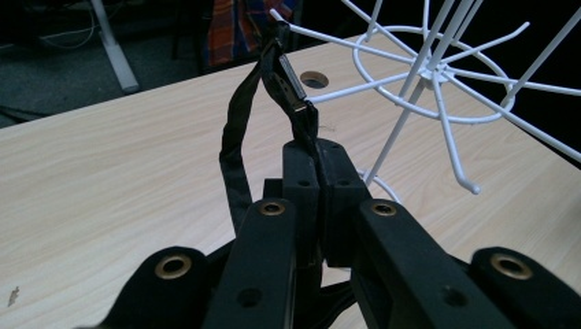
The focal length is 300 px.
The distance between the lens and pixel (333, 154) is 10.6 cm.
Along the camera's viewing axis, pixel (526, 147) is 48.6 cm out.
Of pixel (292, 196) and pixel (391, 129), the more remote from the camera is pixel (391, 129).
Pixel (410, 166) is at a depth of 42.1 cm.
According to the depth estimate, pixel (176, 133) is 39.8 cm from the camera.
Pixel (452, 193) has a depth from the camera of 39.9 cm.
